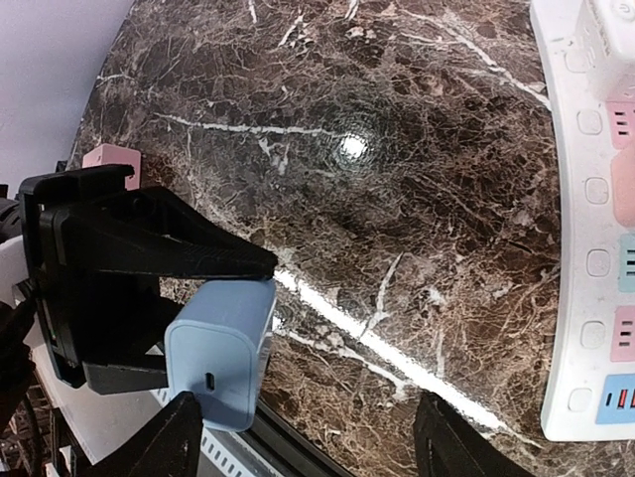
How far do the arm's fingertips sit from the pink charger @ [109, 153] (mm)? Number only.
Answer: 384
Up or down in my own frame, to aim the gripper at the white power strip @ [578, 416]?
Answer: down
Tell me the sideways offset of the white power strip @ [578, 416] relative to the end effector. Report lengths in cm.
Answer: 16.6 right
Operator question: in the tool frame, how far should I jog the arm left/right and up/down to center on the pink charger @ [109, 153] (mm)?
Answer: 239 left; 29 up
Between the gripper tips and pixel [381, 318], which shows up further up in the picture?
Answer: pixel [381, 318]
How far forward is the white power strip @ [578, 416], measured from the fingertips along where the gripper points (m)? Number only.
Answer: 0.021
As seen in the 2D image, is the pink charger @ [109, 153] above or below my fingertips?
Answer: above
